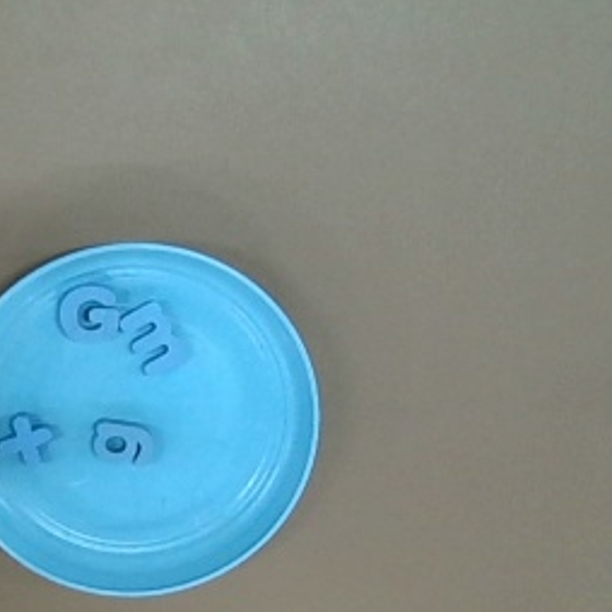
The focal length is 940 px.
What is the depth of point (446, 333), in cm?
51.8
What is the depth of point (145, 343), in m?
0.500
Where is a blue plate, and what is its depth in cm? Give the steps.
Pixel: (136, 398)
Opposite edges: (133, 244), (133, 593)
Apparent size = 593 - 244 = 349 px
True size: about 19.6 cm
Depth = focal length * true size / apparent size = 940 * 19.6 / 349 = 52.8 cm
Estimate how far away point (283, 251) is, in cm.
49.5
